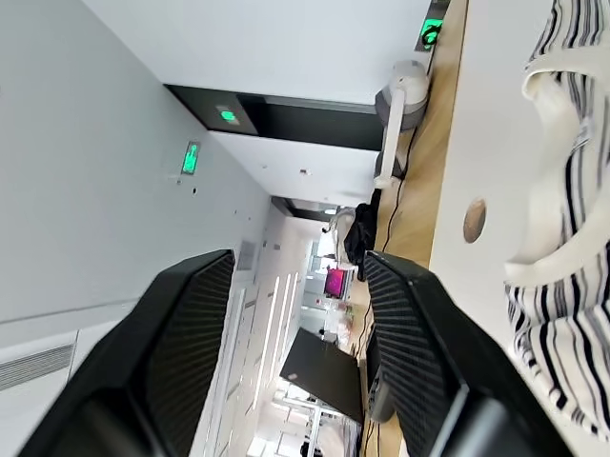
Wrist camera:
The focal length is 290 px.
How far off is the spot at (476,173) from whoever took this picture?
Roughly 31.6 centimeters from the viewpoint.

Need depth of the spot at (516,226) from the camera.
Somewhere near 22.8 centimeters.

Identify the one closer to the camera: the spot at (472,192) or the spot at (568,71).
The spot at (568,71) sits closer.

